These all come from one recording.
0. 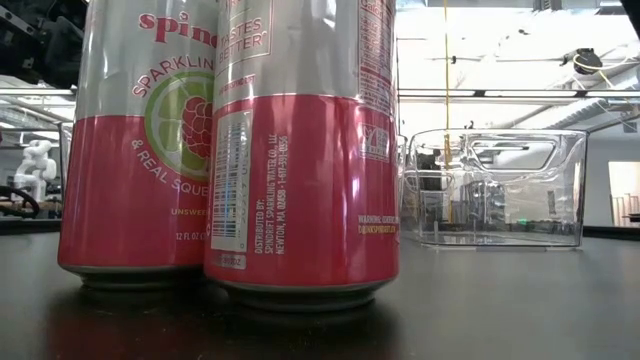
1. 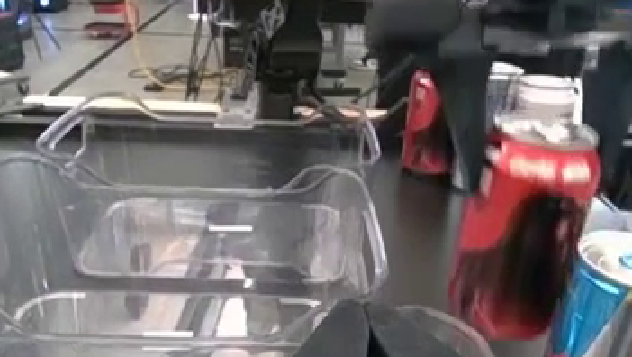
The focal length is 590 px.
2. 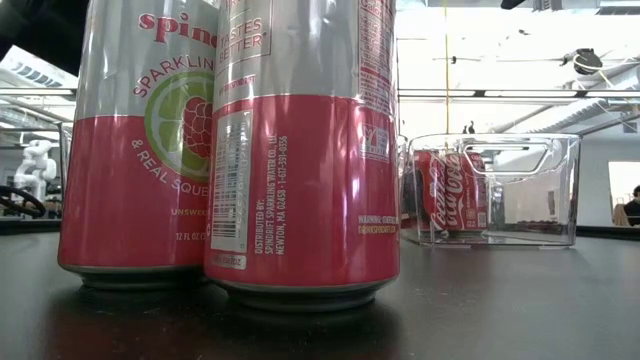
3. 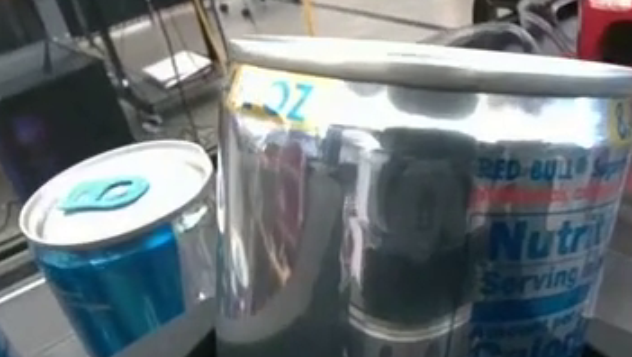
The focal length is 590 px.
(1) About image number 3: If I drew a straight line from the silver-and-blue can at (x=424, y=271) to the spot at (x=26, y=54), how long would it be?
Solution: 2503 mm
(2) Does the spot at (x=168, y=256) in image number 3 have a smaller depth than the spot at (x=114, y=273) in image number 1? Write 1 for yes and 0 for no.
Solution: 1
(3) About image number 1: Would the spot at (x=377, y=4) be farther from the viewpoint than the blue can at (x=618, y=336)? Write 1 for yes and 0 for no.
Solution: 1
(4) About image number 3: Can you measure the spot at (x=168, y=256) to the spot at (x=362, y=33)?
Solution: 3125 mm
